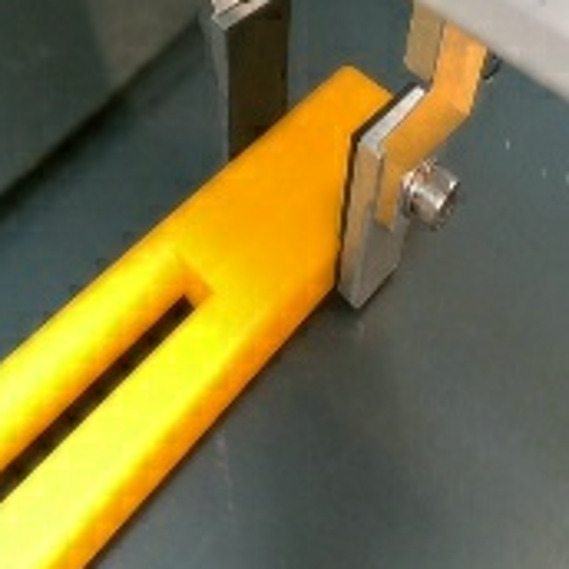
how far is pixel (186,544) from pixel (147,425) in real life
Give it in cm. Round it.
approx. 2cm

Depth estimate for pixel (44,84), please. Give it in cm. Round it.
approx. 16cm

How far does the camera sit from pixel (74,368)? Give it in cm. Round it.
approx. 12cm

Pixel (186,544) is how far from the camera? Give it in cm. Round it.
approx. 11cm

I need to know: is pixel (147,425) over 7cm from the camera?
yes

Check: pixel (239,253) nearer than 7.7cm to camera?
no

